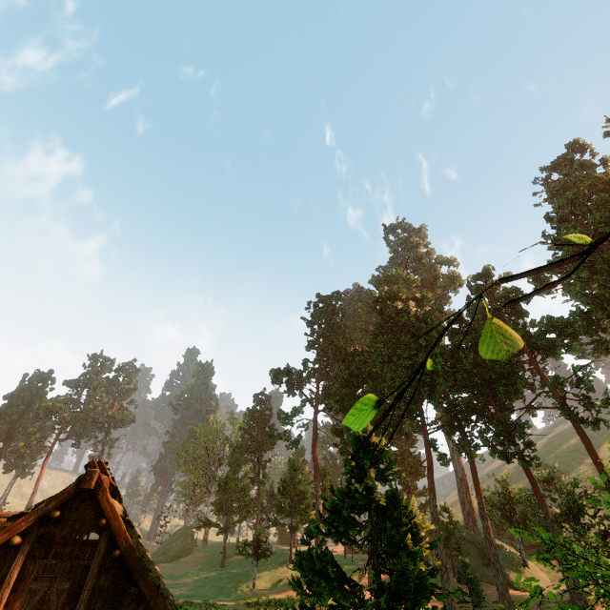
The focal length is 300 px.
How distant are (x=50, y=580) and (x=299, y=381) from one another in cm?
3336

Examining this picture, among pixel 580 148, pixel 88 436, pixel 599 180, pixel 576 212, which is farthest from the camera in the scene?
pixel 88 436

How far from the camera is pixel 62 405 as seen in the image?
61.1 metres

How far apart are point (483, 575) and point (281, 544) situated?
135 feet

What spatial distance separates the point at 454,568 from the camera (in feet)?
101

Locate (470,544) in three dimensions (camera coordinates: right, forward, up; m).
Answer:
(18.45, 34.03, -26.75)

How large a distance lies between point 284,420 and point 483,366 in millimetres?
24863

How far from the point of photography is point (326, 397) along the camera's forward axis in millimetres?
41531

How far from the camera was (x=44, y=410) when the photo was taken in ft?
201

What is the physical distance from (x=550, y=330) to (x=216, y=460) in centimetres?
6429

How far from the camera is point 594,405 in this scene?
22891 mm

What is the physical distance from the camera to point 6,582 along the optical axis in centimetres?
879

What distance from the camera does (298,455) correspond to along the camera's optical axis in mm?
62438

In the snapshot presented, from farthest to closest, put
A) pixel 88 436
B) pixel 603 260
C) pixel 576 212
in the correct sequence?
pixel 88 436 > pixel 576 212 > pixel 603 260

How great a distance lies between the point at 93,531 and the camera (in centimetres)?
1014

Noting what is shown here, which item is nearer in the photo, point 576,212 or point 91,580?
point 91,580

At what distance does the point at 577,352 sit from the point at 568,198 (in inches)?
625

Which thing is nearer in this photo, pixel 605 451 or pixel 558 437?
pixel 605 451

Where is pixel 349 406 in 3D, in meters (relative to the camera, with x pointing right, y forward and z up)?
(5.26, 36.19, -12.04)

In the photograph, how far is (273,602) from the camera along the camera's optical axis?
26.7m

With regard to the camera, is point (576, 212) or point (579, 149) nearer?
point (576, 212)

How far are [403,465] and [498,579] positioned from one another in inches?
1040

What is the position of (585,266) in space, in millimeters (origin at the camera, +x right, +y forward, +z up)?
(24302, 26406, 3342)
